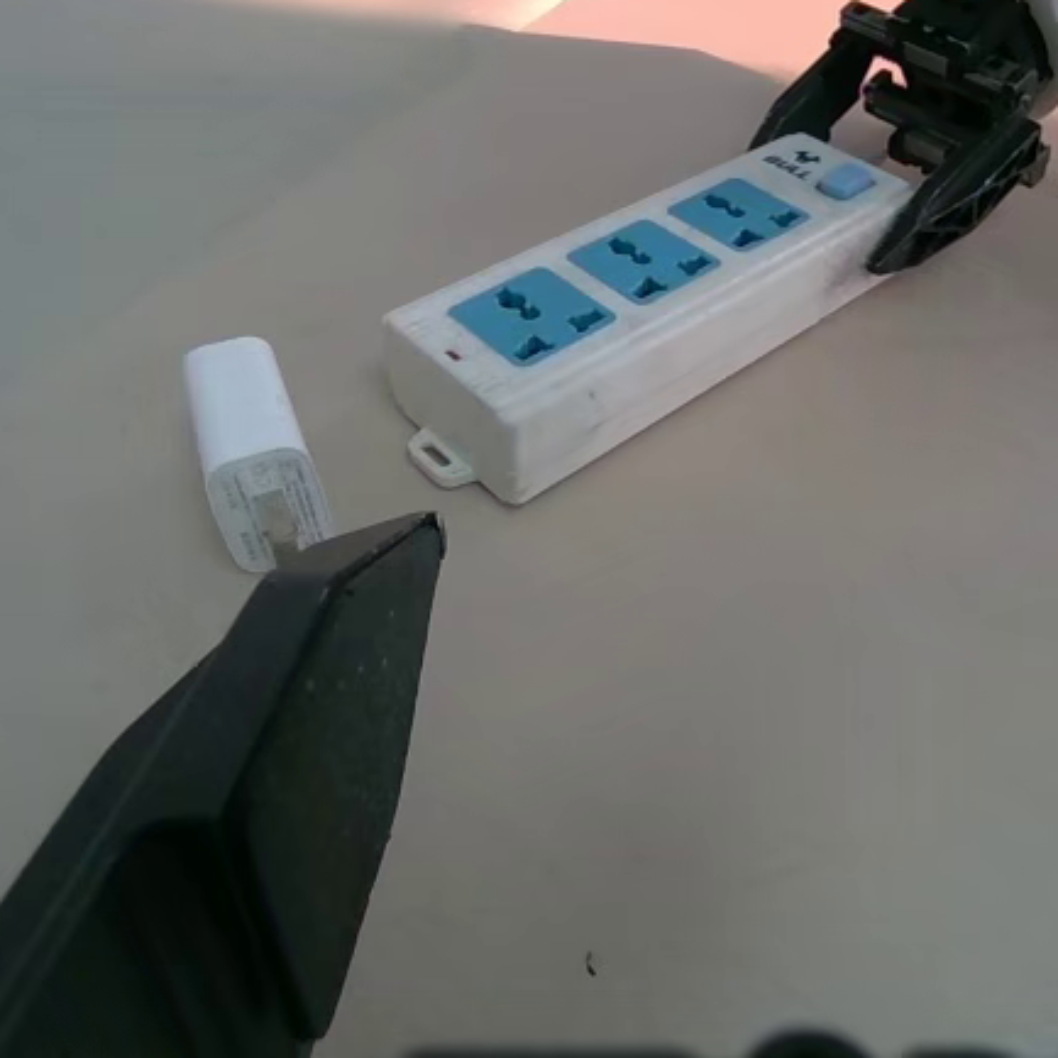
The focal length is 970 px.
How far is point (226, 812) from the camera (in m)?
0.06
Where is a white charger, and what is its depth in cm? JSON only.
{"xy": [262, 482], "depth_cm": 22.9}
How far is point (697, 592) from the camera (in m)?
0.24
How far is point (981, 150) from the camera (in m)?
0.32
